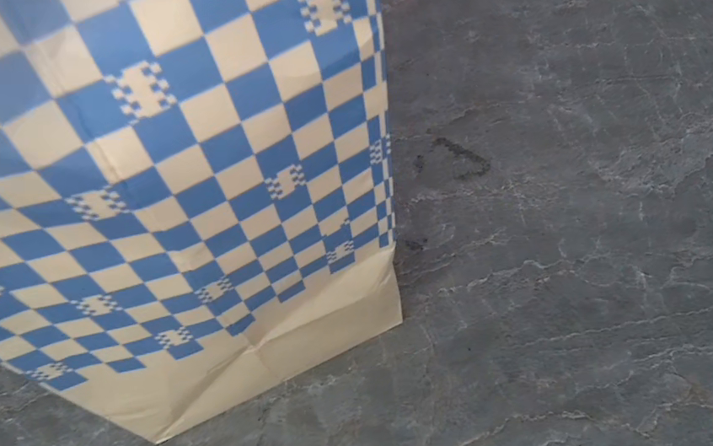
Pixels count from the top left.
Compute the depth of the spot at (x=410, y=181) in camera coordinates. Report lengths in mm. Roughly 374 mm from the viewpoint.
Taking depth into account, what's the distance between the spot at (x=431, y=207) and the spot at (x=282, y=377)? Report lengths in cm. 13.5 cm or so.
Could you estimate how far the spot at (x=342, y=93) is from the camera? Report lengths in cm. Depth: 15.7 cm.
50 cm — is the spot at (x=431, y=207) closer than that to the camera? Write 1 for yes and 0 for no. 1
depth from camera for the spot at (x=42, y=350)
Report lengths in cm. It's about 20.0 cm away.
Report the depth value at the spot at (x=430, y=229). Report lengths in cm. Its depth is about 35.7 cm.
